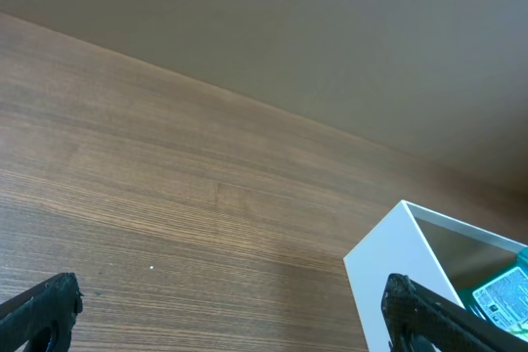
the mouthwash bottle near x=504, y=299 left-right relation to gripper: Right.
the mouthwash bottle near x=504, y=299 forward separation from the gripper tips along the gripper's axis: 16 cm.
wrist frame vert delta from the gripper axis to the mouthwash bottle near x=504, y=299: Down by 18 cm.
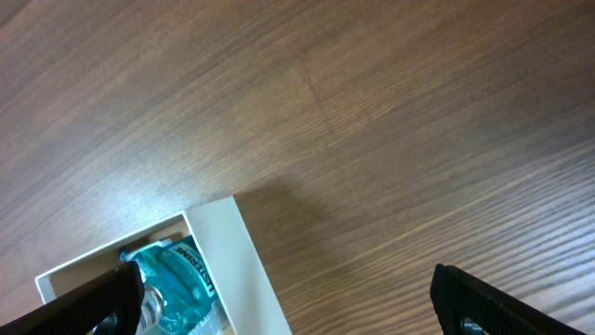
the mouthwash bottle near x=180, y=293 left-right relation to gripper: Left.
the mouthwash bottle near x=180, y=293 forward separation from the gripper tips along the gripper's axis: 10 cm.
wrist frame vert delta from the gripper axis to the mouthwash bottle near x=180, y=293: Down by 12 cm.
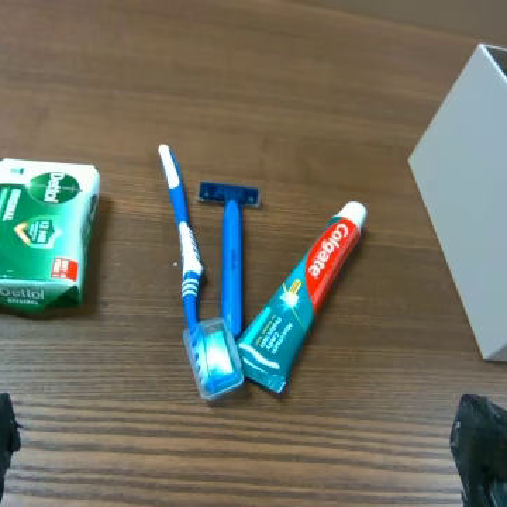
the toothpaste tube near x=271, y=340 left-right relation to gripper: Right.
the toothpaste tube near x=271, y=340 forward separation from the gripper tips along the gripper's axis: 12 cm.
